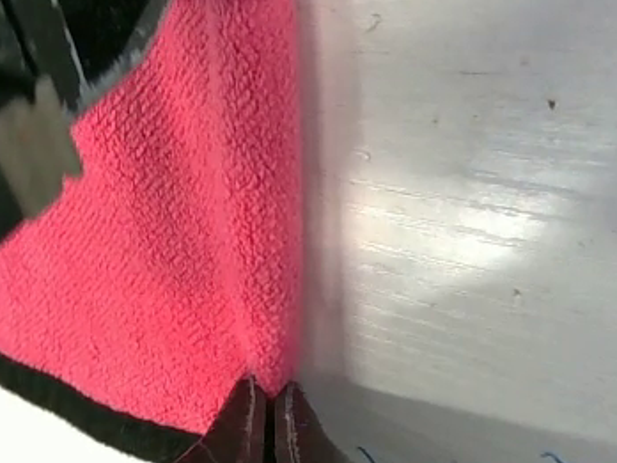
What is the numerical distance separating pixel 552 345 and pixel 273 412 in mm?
54

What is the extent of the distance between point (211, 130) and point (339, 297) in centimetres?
4.0

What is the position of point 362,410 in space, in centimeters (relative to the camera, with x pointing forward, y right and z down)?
(13.9, 1.1, 3.6)

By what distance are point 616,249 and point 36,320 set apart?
141mm

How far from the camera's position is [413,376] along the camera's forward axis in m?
0.13

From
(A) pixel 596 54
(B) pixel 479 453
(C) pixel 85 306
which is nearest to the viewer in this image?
(A) pixel 596 54

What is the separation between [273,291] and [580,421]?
58 millimetres

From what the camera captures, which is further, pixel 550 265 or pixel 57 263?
pixel 57 263

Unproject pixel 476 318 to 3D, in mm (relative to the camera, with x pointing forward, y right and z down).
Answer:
(120, 29, 15)

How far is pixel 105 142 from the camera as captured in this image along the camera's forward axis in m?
0.15

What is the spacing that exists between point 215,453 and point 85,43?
0.191 ft

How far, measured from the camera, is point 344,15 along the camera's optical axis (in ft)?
0.40

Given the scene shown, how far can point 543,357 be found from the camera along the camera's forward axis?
4.53 inches

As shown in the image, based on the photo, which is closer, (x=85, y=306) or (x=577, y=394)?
(x=577, y=394)

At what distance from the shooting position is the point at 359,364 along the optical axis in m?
0.14

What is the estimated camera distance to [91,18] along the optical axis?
0.261 ft

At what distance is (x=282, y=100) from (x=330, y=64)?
0.01 meters

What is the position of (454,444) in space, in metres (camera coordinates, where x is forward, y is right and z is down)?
(0.128, 0.027, 0.040)

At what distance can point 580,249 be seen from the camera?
0.355ft

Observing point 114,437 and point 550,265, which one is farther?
point 114,437

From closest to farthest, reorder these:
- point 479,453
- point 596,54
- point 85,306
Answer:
1. point 596,54
2. point 479,453
3. point 85,306

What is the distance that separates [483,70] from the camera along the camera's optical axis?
11.2cm

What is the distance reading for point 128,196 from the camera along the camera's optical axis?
0.15m
